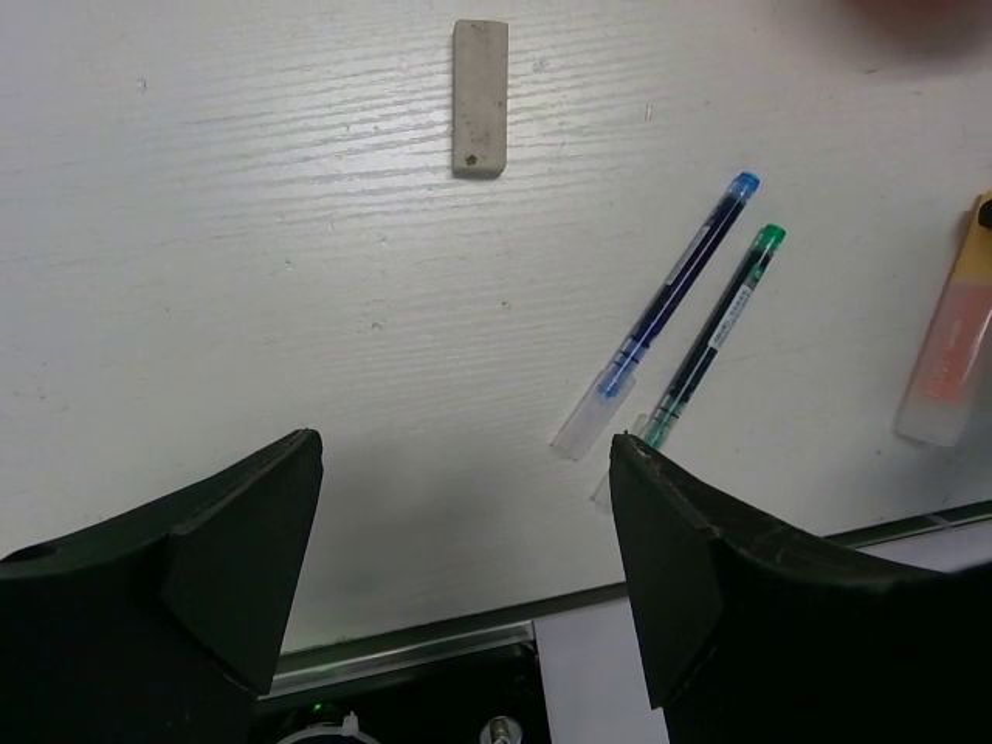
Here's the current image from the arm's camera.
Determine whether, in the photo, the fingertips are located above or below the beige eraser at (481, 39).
The fingertips appear below the beige eraser at (481, 39) in the photo.
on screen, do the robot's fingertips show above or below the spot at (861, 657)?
In the picture, the robot's fingertips are above the spot at (861, 657).
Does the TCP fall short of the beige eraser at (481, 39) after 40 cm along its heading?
No.
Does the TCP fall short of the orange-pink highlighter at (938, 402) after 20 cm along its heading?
No.
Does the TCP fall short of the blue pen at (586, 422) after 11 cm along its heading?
No.
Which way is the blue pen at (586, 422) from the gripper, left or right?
That's right.
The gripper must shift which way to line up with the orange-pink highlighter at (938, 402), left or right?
Right, judging by the image.
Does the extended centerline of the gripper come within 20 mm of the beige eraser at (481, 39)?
No.
